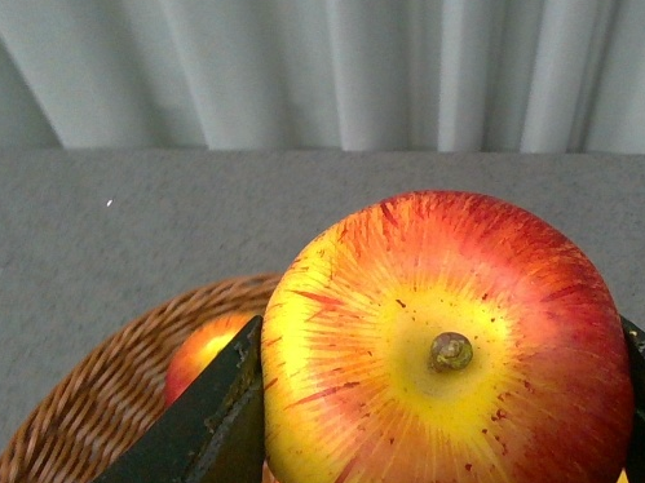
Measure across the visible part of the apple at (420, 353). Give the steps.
Physical size ≈ 5.9 cm
Endpoints: (263, 353), (626, 353)
Apparent size = 626 - 263 = 363 px
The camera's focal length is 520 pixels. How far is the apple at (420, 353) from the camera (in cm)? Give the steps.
Distance from the camera = focal length × physical size / apparent size = 520 × 5.9 / 363 = 8.5 cm
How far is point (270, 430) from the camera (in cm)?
8.1
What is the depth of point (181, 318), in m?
0.304
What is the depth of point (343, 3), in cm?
42.3
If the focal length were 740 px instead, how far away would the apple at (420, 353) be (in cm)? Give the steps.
Distance from the camera = focal length × physical size / apparent size = 740 × 5.9 / 363 = 12.0 cm
